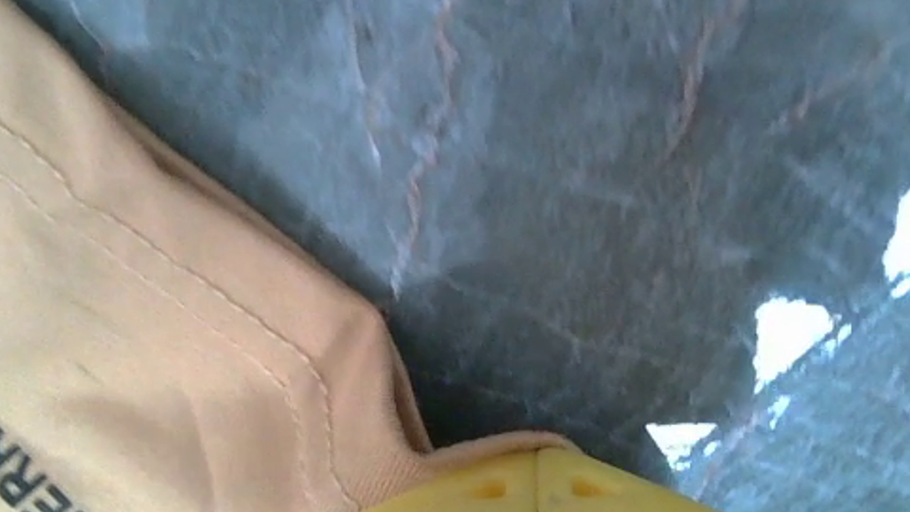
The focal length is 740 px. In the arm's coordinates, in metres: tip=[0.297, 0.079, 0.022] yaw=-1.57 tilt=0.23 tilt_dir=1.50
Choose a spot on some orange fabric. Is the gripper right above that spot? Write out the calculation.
Orange fabric: pixel (160, 397)
Where the gripper would land: (557, 440)
Error right in the picture: about -0.056 m
Error up in the picture: about 0.002 m
Picture right, in the arm's axes = (cos(yaw), sin(yaw)) = (cos(-1.57), sin(-1.57)) = (0.001, -1.000)
Picture up, in the arm's axes = (-sin(yaw), cos(yaw)) = (1.000, 0.001)
Move = error right * picture right + error up * picture up = -0.056 * (0.001, -1.000) + 0.002 * (1.000, 0.001) = (0.002, 0.056) m
Goal = tip + move = (0.297, 0.079) + (0.002, 0.056) = (0.299, 0.135) m
Distance to move = sqrt(0.002^2 + 0.056^2) = 0.056 m
Lined up (within 0.02 m)? 0.056 >= 0.02, so no
